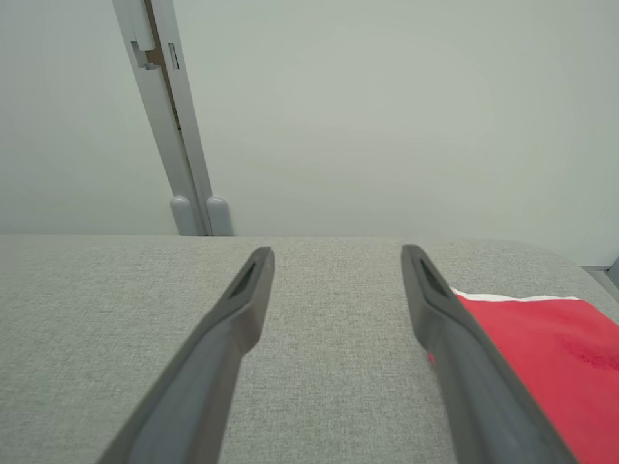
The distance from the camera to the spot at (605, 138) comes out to 516 mm.
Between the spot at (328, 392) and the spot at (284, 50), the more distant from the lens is the spot at (284, 50).
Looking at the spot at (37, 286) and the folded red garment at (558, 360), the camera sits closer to the folded red garment at (558, 360).
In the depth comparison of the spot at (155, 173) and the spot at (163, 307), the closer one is the spot at (163, 307).
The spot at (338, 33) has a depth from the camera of 437 mm.
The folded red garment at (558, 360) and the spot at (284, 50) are 472 mm apart.
